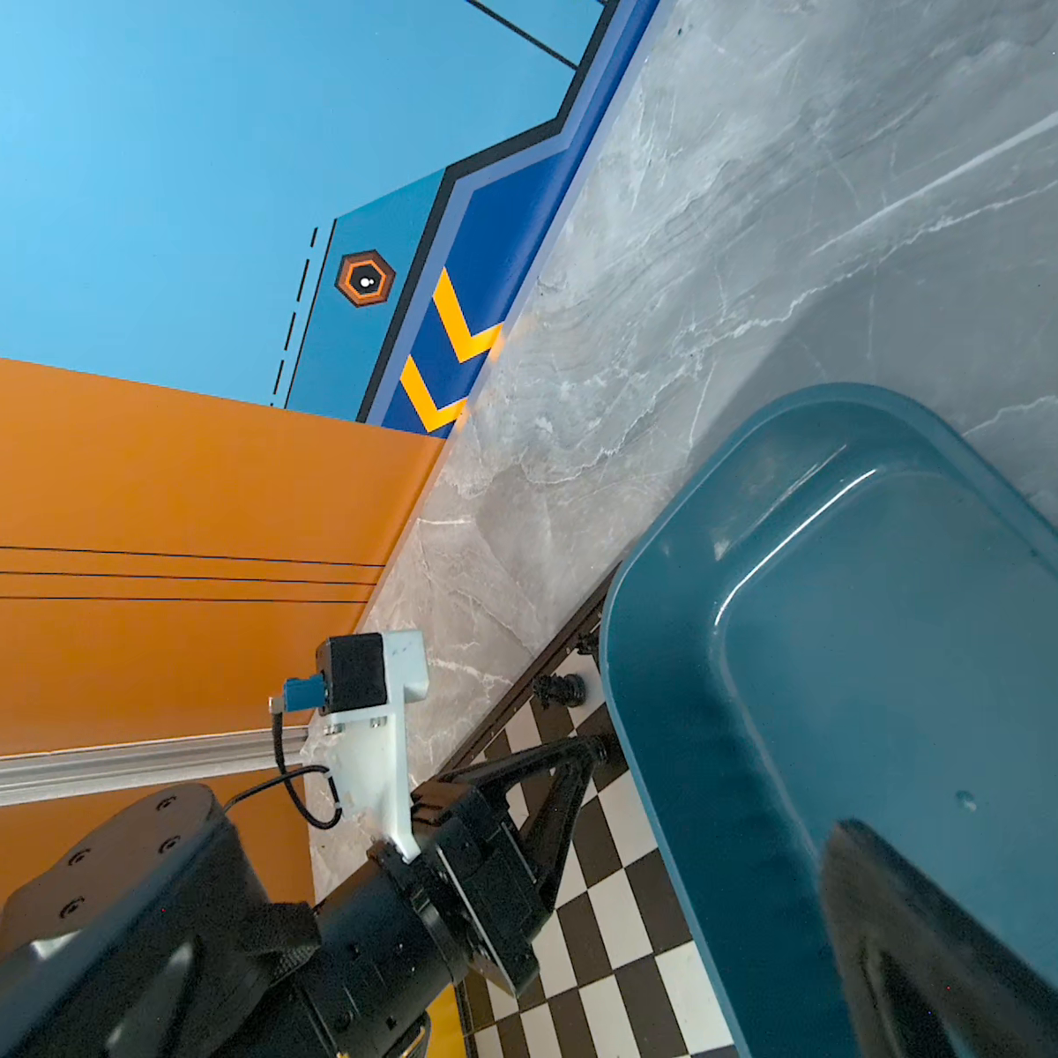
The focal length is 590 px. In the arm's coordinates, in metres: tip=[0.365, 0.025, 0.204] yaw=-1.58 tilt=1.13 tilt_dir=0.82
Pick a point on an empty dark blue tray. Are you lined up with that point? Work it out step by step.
Empty dark blue tray: pixel (987, 685)
Spot straight below the gripper: (998, 737)
Offset right in the image ≈ -0.001 m
Offset up in the image ≈ 0.016 m
Image right, in the arm's axes = (cos(yaw), sin(yaw)) = (cos(-1.58), sin(-1.58)) = (-0.009, -1.000)
Image up, in the arm's axes = (-sin(yaw), cos(yaw)) = (1.000, -0.009)
Move = offset right × image right + offset up × image up = -0.001 × (-0.009, -1.000) + 0.016 × (1.000, -0.009) = (0.016, 0.001) m
Target = tip + move = (0.365, 0.025) + (0.016, 0.001) = (0.381, 0.026) m
Length of the move = √(0.016² + 0.001²) = 0.016 m
Lined up (within 0.02 m)? 0.016 < 0.02, so yes
